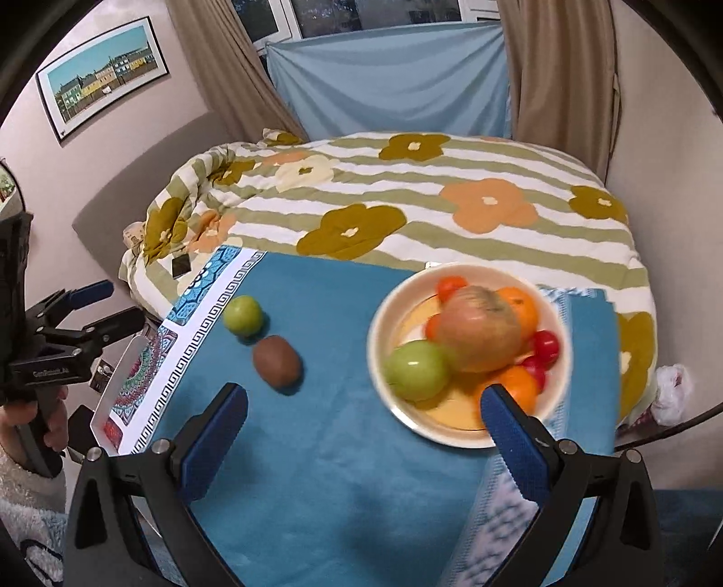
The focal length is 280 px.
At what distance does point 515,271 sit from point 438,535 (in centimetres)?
53.5

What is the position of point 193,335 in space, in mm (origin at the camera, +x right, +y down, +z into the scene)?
(-258, 40, 367)

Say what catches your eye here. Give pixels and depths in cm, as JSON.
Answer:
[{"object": "bowl", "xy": [384, 316], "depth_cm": 28.0}, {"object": "kiwi", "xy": [277, 361], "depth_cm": 27.3}]

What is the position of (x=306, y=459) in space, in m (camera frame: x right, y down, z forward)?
(-0.054, 0.146, 0.237)

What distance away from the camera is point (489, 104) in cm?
99.3

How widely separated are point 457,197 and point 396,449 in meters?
0.705

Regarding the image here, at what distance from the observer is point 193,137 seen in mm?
1123

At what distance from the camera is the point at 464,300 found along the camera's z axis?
193mm

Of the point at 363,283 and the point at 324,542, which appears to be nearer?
the point at 324,542

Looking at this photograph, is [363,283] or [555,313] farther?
[363,283]

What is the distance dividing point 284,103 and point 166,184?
827 millimetres

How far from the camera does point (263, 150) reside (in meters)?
1.232

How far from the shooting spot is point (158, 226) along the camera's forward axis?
868 millimetres

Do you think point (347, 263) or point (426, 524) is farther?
point (347, 263)

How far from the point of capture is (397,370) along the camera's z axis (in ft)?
0.738

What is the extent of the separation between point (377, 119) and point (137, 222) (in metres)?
1.340

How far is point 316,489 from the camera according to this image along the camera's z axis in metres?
0.217

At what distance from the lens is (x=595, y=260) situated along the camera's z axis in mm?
479
